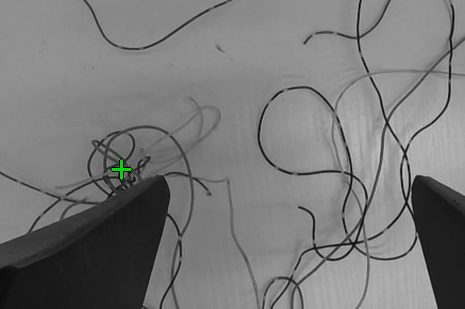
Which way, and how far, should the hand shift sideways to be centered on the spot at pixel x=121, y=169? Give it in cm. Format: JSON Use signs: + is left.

{"left_cm": 10.4}

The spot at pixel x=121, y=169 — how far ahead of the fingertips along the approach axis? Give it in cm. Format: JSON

{"value_cm": 7.9}

